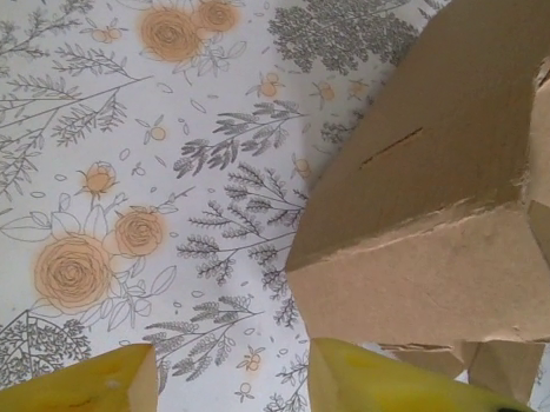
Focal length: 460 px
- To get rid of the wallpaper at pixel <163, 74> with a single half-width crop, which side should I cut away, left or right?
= left
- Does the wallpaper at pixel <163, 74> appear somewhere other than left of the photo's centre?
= no
